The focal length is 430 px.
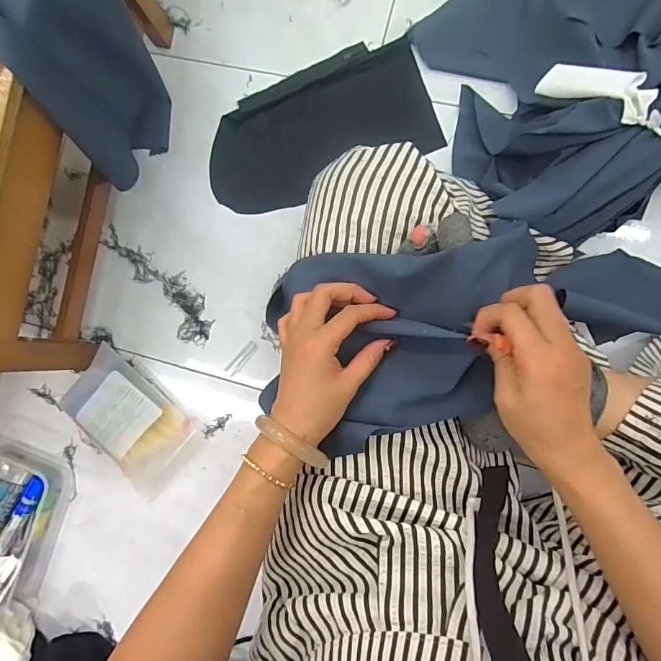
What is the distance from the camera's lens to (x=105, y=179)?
1.683ft

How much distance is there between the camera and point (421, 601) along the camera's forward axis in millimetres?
316

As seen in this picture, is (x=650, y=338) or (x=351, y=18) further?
(x=351, y=18)

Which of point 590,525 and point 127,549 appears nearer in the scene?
point 590,525

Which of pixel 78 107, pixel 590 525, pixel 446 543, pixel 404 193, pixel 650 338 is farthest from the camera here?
pixel 650 338

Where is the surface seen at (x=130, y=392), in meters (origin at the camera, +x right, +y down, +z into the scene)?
(-0.250, 0.077, 0.537)

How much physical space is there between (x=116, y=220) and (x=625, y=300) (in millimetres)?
634

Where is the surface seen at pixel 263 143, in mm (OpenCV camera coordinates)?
(-87, -243, 558)

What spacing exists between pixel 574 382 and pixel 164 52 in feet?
2.08

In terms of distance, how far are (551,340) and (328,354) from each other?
0.16m

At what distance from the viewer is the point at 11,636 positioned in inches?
20.74

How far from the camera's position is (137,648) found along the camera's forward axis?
28.8cm

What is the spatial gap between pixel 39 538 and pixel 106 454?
144mm

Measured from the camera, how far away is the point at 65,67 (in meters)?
0.41

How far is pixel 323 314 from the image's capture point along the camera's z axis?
35.4cm

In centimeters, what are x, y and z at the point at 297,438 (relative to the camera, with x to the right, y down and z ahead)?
(-2.6, 8.4, 33.5)

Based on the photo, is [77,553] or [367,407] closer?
[367,407]

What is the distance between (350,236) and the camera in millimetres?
379

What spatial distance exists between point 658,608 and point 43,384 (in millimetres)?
678

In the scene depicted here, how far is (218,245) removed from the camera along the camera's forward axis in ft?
1.80

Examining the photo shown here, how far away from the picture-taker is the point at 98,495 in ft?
1.83

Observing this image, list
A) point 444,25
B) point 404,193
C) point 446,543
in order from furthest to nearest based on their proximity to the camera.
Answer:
point 444,25, point 404,193, point 446,543

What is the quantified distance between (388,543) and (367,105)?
19.49 inches
